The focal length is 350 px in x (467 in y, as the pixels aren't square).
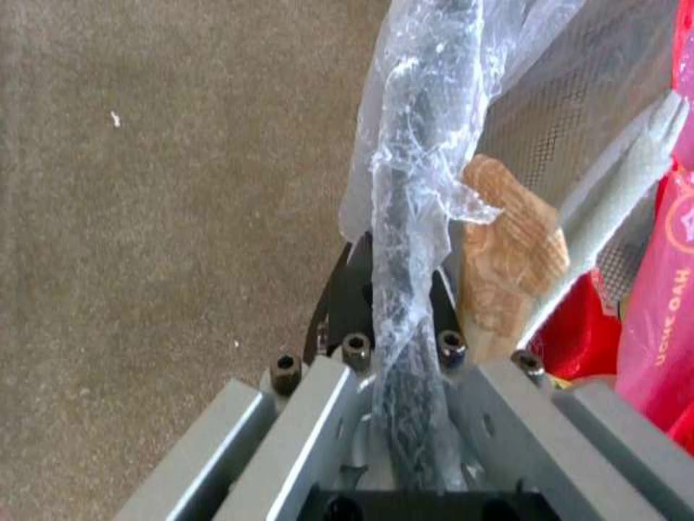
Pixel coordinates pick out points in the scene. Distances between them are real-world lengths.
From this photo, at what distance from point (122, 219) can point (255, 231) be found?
132mm

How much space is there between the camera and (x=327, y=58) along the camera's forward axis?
50.6 centimetres

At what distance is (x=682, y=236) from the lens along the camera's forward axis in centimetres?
17.9

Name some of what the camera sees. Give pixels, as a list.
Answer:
- crinkled bag (412,181)

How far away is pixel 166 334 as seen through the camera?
33.4 centimetres

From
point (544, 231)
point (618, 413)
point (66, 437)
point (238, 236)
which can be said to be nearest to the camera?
point (618, 413)

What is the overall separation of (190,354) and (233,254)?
88 mm

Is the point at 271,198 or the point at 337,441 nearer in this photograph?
the point at 337,441

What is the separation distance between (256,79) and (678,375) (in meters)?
0.461

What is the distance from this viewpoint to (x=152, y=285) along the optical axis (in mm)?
344

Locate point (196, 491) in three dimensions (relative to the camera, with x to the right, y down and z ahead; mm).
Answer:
(-28, 32, 65)

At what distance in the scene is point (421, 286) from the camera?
0.334 feet

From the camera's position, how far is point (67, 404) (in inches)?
11.60

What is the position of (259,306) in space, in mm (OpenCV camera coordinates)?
(-91, 34, 367)

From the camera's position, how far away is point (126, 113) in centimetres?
39.2

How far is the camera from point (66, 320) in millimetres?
314

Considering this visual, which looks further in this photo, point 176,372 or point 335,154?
point 335,154

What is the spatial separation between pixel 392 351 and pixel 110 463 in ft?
0.999
